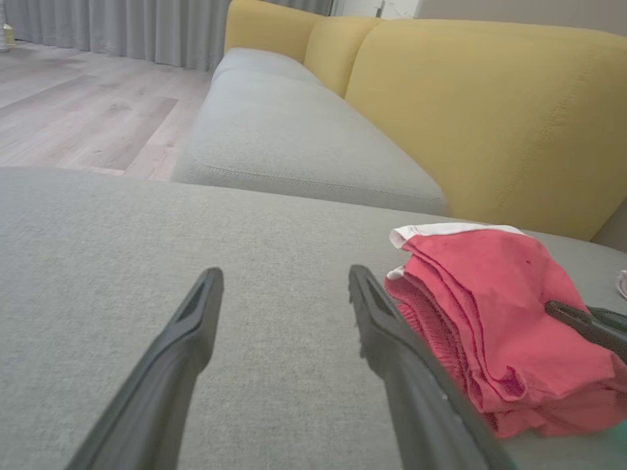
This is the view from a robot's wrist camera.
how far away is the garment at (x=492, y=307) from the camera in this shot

Its depth is about 22 cm.

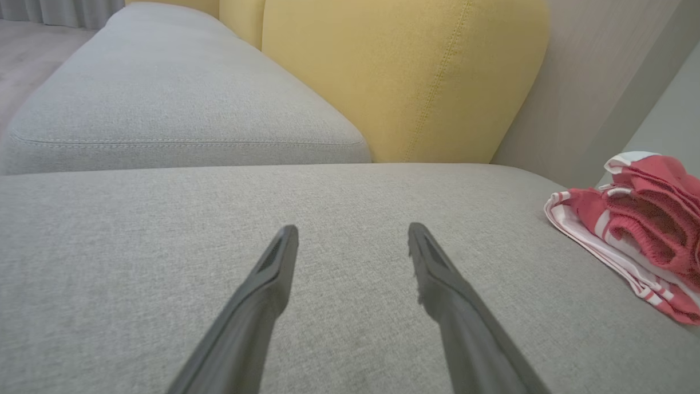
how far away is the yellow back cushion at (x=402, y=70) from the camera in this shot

Its depth is about 54 cm.

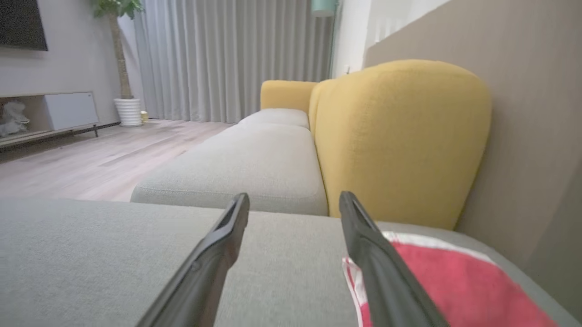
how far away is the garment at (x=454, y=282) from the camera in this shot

Its depth is about 19 cm.

